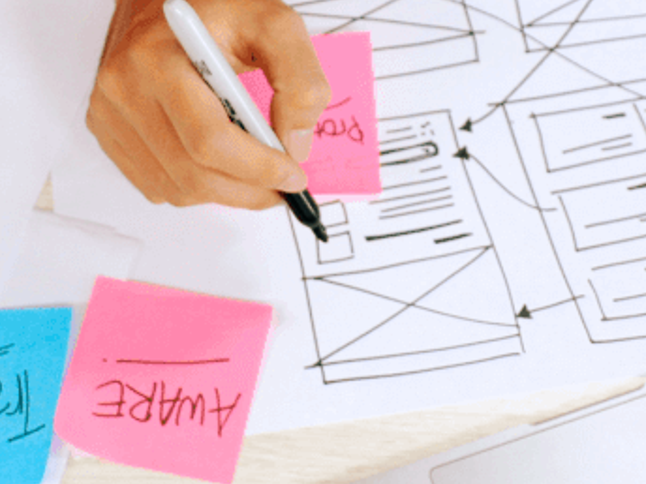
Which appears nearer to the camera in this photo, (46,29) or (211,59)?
(211,59)

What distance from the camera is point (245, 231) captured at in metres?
0.56

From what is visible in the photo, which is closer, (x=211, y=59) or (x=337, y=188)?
(x=211, y=59)

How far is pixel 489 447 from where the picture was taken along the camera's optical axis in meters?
0.52

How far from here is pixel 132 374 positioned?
530mm

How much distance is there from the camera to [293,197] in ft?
1.71

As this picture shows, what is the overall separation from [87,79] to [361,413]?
25 centimetres

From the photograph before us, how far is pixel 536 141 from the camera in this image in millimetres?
577

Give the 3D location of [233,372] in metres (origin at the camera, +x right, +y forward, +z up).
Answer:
(-0.05, 0.53, -0.07)

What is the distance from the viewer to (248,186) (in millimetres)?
517

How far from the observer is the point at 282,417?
0.52 metres

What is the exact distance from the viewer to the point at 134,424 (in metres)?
0.52

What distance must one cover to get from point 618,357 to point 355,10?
26 centimetres

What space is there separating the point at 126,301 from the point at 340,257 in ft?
0.39

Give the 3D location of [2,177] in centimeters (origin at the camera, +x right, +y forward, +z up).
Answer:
(-18, 57, 4)

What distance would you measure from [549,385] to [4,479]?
29cm

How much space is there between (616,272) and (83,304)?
0.96 ft

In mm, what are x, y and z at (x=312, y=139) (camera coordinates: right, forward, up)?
(-6, 550, 56)

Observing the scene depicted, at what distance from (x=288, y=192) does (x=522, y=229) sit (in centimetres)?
14

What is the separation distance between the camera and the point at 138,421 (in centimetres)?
52

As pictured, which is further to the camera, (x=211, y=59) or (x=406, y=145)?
(x=406, y=145)
